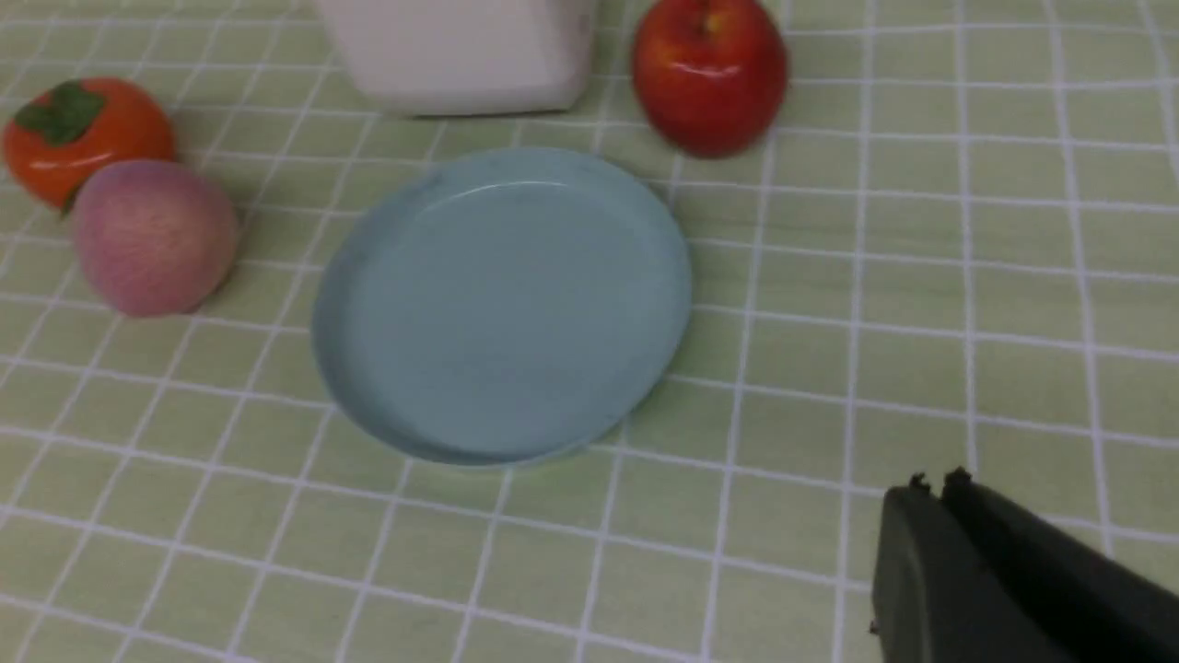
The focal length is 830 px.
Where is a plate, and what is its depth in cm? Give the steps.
Position in the image: (503, 305)
Opposite edges: (313, 307), (692, 307)
Size in the image = 692 - 313 = 379 px
Real size ≈ 18.8 cm
Depth = focal length · real size / size in the image = 830 · 18.8 / 379 = 41.2 cm
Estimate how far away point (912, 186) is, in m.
0.41
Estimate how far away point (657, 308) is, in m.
0.40
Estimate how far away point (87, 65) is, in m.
0.60
